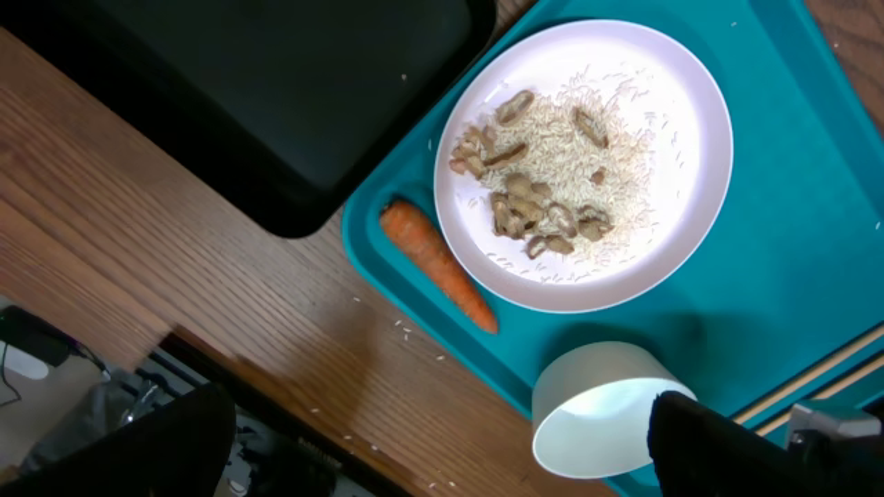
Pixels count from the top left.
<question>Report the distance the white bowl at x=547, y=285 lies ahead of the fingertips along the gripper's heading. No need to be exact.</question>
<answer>approximately 0.21 m</answer>
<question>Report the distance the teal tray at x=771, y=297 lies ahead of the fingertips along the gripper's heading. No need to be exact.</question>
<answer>approximately 0.22 m</answer>
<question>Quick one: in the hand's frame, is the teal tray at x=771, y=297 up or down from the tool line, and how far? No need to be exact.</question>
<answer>down: 0.11 m</answer>
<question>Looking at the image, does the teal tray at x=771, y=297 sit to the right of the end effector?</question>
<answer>yes</answer>
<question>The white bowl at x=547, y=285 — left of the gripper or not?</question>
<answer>no</answer>
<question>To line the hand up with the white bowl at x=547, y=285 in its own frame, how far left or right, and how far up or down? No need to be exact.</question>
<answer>right: 0.08 m; down: 0.09 m</answer>
